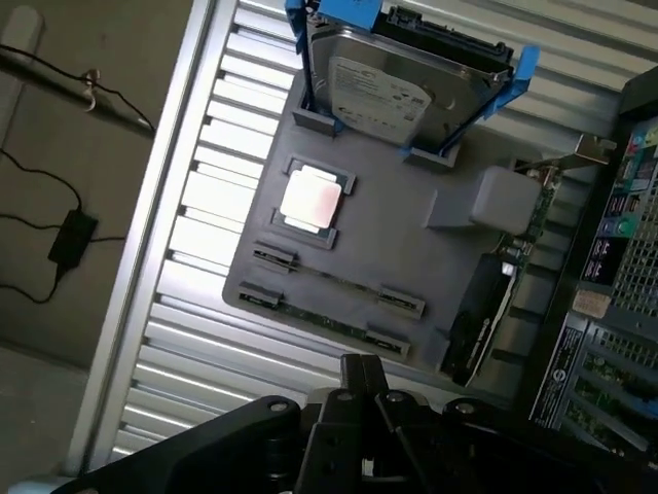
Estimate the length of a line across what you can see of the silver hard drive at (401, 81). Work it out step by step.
Physical size ≈ 9.8 cm
Edges: (309, 58), (486, 103)
Apparent size = √((486 − 309)² + (103 − 58)²) = 183 px
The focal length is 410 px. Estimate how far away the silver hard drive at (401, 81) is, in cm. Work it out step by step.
Depth = focal length × physical size / apparent size = 410 × 9.8 / 183 = 22.0 cm
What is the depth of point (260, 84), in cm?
34.3
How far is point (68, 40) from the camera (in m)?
1.212
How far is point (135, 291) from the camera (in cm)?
36.0
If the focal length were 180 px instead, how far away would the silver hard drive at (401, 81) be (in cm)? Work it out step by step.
Depth = focal length × physical size / apparent size = 180 × 9.8 / 183 = 9.6 cm
